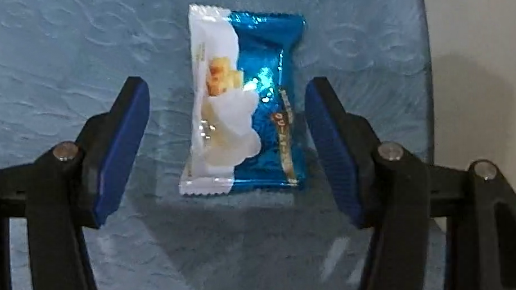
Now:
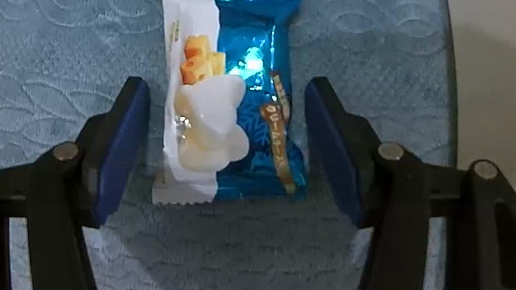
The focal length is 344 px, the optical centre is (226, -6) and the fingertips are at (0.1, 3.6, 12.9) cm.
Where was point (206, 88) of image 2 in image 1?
[227, 99]
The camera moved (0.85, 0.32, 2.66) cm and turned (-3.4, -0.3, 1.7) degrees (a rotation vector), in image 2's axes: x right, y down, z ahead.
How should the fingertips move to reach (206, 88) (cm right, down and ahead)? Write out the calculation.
In image 1: (227, 99)
Lens distortion: small
Without the rotation = (227, 99) rotated by (3.4, 0.3, -1.7) degrees = (232, 77)
Parallax in x = 232 - 206 = 26 px
Pixels from centre = 232 - 226 = 6 px
Depth = (focal length * move right - pixels from centre * move ahead) / parallax = (344 * 0.85 - 6 * 2.66) / 26 = (292.4 - 15.96) / 26 = 276.44 / 26 = 10.6 cm
Right of the camera = (x - centre x) * depth / focal length = (206 - 226) * 10.6 / 344 = -0.6 cm
Down from the camera = (y - centre y) * depth / focal length = (88 - (-6)) * 10.6 / 344 = 2.9 cm
Offset = (right, down, depth) - fingertips = (-0.6, 2.9, 10.6) - (0.1, 3.6, 12.9) = (-0.7, -0.7, -2.3) cm
Would closing now pinch that exact spot? maybe
